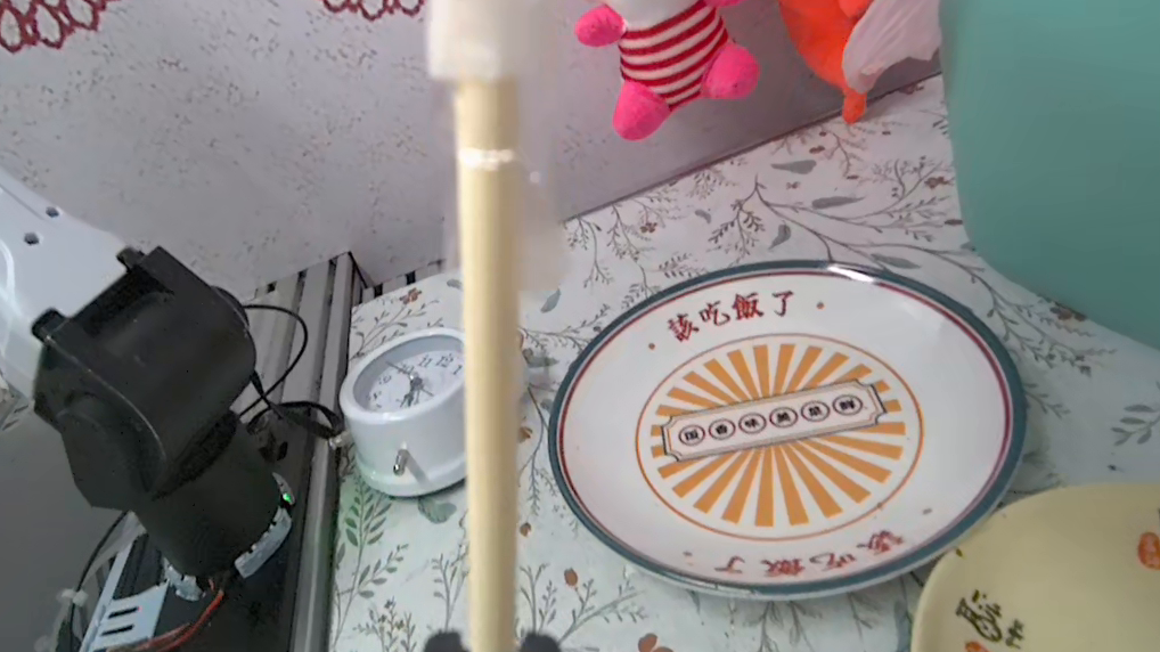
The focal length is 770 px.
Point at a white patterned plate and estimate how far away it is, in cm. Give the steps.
Pixel: (787, 431)
Opposite edges: (550, 429), (1023, 429)
Span in the image = 1023 - 550 = 473 px
Actual span ≈ 19.5 cm
Distance = focal length × actual span / span in the image = 770 × 19.5 / 473 = 31.7 cm
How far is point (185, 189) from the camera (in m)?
0.66
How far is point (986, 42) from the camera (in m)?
0.33
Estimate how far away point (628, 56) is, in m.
0.57
